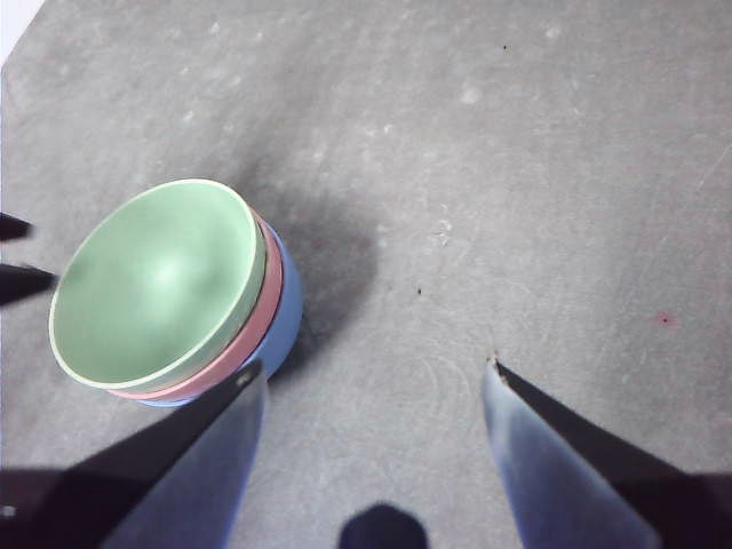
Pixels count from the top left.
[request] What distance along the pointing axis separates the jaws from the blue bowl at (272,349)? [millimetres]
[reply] 170mm from the fingertips.
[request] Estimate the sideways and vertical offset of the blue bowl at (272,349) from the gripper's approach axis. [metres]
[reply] Move 0.064m left and 0.090m down.
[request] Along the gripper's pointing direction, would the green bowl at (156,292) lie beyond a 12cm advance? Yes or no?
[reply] Yes.
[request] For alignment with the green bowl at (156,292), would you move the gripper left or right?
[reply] Left!
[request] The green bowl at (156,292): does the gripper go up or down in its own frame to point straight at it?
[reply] Move the gripper down.
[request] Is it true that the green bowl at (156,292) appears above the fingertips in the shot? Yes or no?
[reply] Yes.
